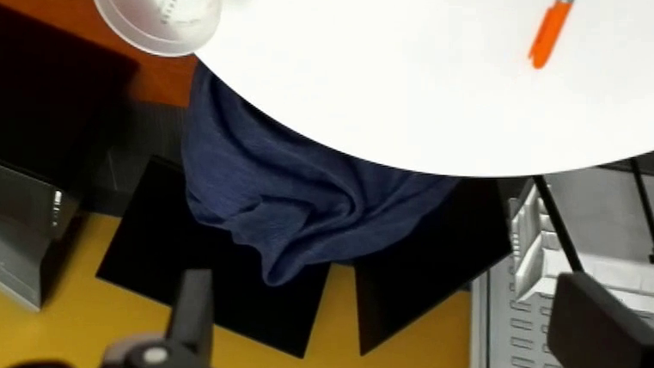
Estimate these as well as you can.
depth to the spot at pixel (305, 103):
61.6 centimeters.
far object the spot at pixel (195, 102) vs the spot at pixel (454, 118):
The spot at pixel (195, 102).
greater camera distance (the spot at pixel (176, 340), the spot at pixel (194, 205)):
The spot at pixel (194, 205).
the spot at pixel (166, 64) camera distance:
159.3 centimeters.
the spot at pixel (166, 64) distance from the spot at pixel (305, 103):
107.5 centimeters.
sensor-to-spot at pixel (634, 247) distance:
148.8 centimeters.
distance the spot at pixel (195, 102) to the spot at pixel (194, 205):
21.7 centimeters.
